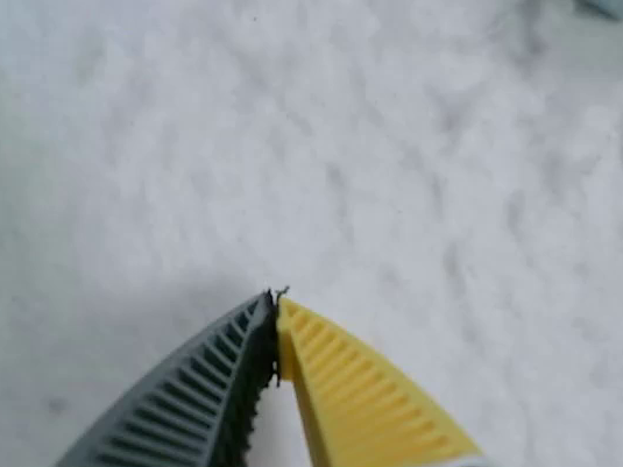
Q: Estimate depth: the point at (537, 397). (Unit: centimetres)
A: Around 13 centimetres.
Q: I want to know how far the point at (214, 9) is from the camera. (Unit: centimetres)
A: Around 16 centimetres.
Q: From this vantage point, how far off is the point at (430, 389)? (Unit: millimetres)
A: Around 136 millimetres.
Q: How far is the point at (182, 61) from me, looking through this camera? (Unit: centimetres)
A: Around 16 centimetres.
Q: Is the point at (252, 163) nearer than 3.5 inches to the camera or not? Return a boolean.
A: False
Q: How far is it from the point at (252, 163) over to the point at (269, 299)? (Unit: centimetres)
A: Around 4 centimetres.
